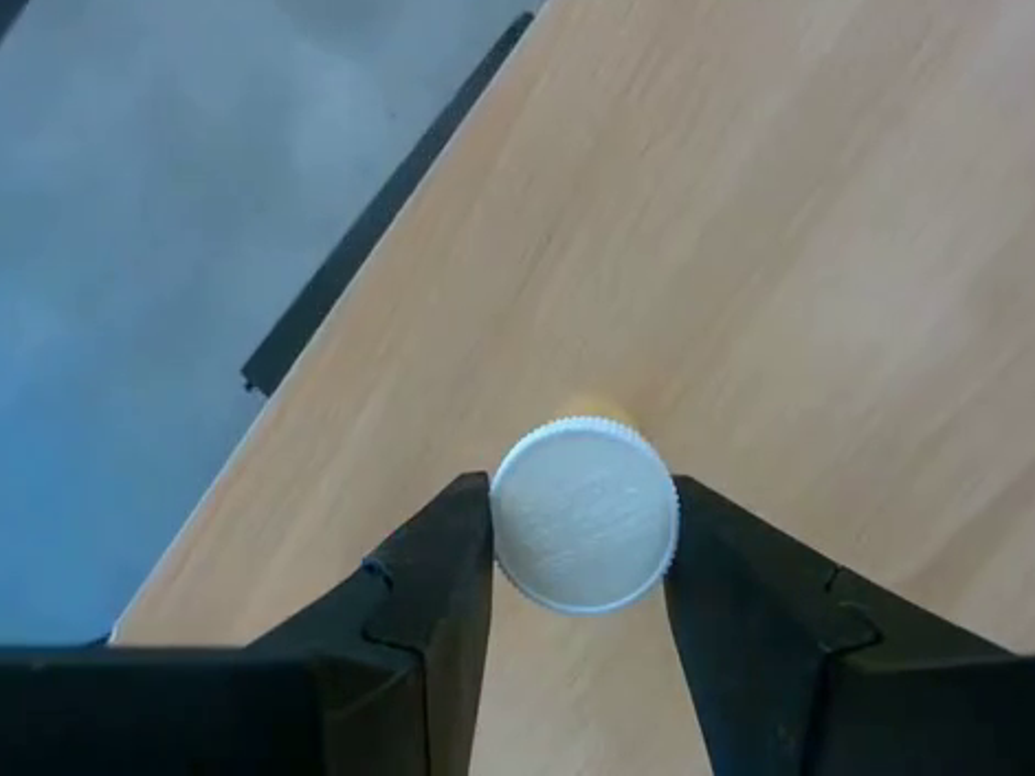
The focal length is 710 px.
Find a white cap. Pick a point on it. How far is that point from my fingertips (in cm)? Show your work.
Where the fingertips would meet: at (589, 511), depth ≈ 11.0 cm
White cap: at (585, 502), depth ≈ 9.7 cm
Forward = object depth - fingertip depth = 9.7 - 11.0 = -1.3 cm
Right of the fingertips ≈ -0.2 cm
Down from the fingertips ≈ -0.3 cm
Total distance = sqrt(forward^2 + right^2 + down^2) = sqrt((-1.3)^2 + (-0.2)^2 + (-0.3)^2) = 1.3 cm
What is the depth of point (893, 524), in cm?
14.9
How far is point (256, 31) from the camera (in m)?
1.252
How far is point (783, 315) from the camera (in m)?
0.155
